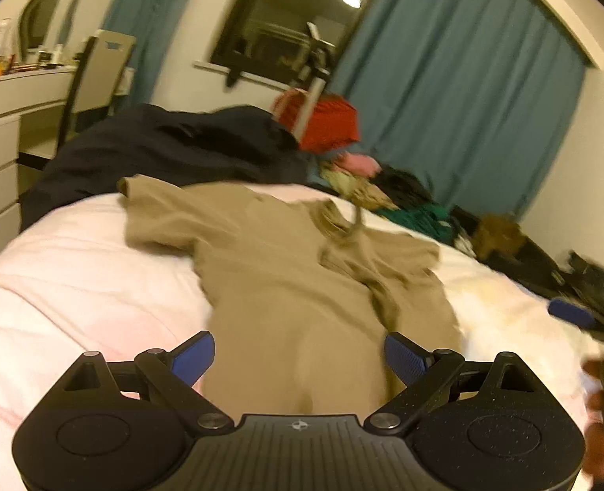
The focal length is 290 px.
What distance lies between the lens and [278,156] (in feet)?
1.734

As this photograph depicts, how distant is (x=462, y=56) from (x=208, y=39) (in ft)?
4.938

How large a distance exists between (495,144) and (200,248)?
1925mm

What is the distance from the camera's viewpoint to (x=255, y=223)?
0.393 metres

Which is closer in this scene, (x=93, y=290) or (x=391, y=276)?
(x=93, y=290)

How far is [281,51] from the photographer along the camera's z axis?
1.516m

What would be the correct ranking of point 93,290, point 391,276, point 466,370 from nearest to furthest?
1. point 466,370
2. point 93,290
3. point 391,276

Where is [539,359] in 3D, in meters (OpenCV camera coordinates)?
(0.516, 0.237, 0.440)

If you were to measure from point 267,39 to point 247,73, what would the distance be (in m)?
0.283

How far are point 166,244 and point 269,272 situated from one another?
124 mm

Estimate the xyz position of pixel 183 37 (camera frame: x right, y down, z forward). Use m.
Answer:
(-0.721, -1.292, 1.356)

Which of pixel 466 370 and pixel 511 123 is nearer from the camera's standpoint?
pixel 466 370

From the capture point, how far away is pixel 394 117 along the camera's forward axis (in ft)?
4.780

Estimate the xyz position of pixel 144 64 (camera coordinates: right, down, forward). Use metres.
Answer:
(-0.983, -1.158, 1.386)

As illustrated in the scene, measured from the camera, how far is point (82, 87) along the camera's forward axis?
778 millimetres

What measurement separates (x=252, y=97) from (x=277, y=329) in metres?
1.596

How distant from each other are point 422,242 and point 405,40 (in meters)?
1.390

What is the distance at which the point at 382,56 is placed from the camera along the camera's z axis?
1.289 metres

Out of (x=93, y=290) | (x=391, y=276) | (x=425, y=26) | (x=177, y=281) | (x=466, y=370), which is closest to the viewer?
(x=466, y=370)

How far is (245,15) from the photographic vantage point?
1391 millimetres

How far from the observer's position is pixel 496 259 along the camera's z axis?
111.0 centimetres

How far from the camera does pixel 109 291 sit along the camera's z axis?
228 millimetres

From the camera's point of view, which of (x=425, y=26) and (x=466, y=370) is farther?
(x=425, y=26)
